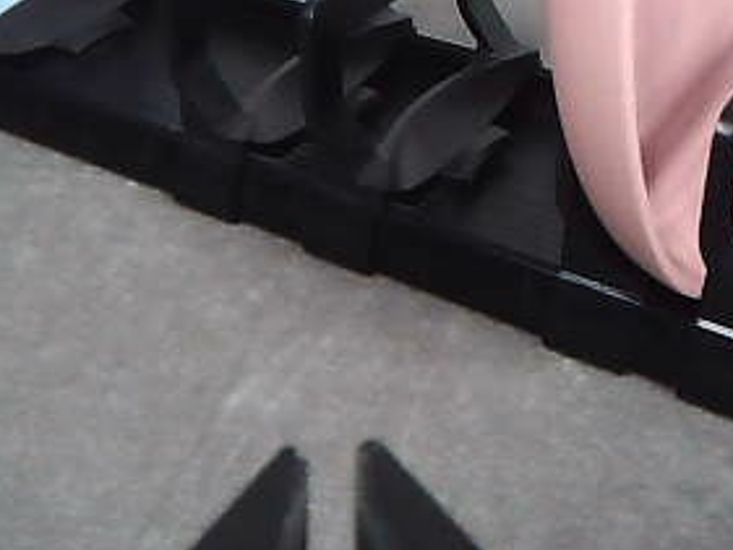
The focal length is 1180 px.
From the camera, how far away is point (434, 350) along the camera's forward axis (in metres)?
0.319

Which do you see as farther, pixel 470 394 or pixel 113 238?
pixel 113 238

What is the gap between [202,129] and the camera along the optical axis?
359mm

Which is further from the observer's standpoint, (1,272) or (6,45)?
(6,45)

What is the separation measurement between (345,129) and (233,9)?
5.69 inches

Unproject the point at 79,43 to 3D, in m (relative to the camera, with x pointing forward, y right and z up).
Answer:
(0.435, -0.108, 0.087)

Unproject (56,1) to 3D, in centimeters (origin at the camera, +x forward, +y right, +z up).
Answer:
(44.0, -11.8, 10.4)

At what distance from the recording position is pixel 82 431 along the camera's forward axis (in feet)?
0.959

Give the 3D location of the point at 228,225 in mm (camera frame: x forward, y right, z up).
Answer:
(364, -43, 15)

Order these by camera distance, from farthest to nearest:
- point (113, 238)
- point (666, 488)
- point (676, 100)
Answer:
1. point (113, 238)
2. point (676, 100)
3. point (666, 488)

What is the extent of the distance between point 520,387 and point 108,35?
0.230 meters

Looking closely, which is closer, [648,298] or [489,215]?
[648,298]

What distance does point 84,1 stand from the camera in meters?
0.446

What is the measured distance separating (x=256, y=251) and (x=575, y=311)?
0.328ft

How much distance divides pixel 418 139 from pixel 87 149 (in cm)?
11.3

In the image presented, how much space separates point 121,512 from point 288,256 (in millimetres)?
105

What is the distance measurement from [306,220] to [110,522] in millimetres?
113

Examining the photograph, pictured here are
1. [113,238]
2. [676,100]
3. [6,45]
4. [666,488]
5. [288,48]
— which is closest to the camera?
[666,488]

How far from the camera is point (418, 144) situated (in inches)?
14.19

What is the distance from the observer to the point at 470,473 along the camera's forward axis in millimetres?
284

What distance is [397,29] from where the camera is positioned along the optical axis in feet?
1.377

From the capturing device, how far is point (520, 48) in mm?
404

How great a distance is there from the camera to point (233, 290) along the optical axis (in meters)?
0.338
